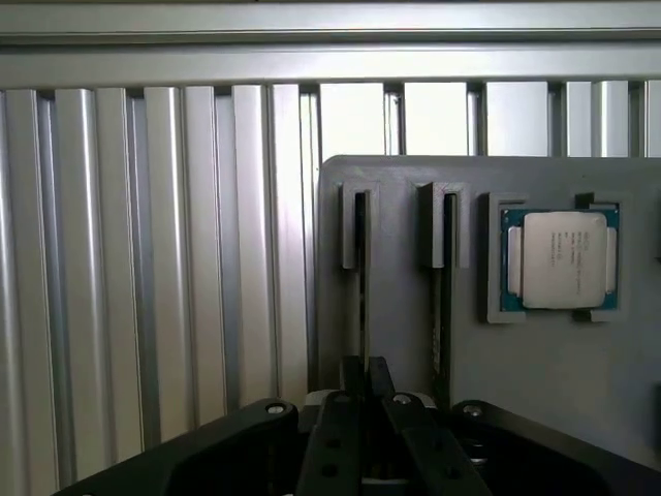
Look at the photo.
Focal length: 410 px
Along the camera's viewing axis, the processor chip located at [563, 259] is 17.3 cm out.
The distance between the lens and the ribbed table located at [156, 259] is 19.0 cm.
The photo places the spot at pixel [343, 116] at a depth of 19.1 cm.
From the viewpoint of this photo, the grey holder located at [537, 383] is 18.9 cm away.
